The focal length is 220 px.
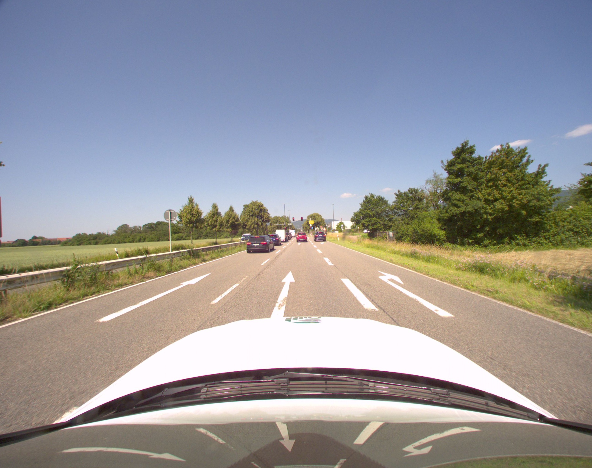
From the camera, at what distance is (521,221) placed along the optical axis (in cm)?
2151

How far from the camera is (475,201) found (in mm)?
20864

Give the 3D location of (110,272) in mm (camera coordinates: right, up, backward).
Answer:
(-5905, -1214, -6904)

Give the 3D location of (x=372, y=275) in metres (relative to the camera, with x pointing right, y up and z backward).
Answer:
(2.52, -1.48, -7.71)

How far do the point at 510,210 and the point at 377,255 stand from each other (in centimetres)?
1966

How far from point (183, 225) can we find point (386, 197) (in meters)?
38.5

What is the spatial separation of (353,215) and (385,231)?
7787 millimetres

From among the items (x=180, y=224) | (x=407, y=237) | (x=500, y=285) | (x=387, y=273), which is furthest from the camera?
(x=180, y=224)

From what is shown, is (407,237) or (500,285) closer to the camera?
(500,285)

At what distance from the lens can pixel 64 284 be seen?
18.9 ft

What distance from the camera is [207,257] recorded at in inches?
520

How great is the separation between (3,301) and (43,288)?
0.91 m

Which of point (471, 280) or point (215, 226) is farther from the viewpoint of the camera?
point (215, 226)

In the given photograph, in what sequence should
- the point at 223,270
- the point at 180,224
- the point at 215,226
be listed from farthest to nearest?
the point at 215,226 → the point at 180,224 → the point at 223,270

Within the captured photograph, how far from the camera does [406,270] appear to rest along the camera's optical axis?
847 centimetres

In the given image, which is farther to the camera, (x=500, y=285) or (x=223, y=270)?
(x=223, y=270)

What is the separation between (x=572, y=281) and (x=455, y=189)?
19573 millimetres

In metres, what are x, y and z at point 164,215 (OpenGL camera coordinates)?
(-6.61, 0.82, -10.77)

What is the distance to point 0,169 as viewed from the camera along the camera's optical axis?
1242 cm

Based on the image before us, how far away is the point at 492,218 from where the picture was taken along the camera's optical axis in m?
20.5

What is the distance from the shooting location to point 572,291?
5268mm

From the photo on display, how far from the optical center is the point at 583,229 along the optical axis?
21.1 meters

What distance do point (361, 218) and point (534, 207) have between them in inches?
1037
